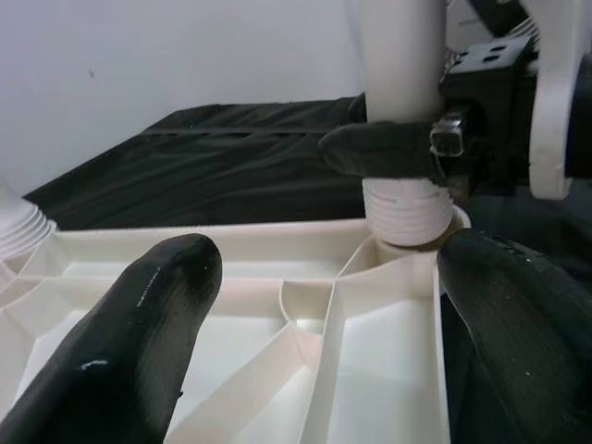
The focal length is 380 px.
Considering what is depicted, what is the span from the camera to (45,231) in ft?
0.95

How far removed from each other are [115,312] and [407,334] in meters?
0.15

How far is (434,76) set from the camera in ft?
0.47

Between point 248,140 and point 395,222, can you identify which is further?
point 248,140

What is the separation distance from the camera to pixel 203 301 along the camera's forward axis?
0.09 metres

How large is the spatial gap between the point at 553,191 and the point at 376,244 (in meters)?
0.10

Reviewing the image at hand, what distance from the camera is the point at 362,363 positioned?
0.571 ft

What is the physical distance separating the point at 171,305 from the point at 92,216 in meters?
0.36

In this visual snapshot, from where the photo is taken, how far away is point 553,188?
12.0 centimetres

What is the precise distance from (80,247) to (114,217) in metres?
0.08

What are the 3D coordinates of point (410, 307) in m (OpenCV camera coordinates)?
(0.060, 0.047, 0.193)

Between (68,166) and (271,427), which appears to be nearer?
(271,427)

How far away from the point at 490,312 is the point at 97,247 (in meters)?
0.29

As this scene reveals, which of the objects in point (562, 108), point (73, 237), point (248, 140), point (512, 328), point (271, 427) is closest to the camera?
point (512, 328)

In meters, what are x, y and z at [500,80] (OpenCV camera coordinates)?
(0.067, -0.046, 0.118)

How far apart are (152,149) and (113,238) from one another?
0.795ft

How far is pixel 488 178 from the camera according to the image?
0.450ft

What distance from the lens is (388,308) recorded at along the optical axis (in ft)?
0.64

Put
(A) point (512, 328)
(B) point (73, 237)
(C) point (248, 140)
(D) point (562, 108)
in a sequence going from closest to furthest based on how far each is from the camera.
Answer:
(A) point (512, 328) < (D) point (562, 108) < (B) point (73, 237) < (C) point (248, 140)

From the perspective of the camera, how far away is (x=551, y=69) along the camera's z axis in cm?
10.5

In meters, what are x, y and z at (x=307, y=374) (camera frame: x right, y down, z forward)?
(0.005, 0.076, 0.180)

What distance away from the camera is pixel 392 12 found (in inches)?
5.35

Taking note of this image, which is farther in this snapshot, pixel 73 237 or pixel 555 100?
pixel 73 237
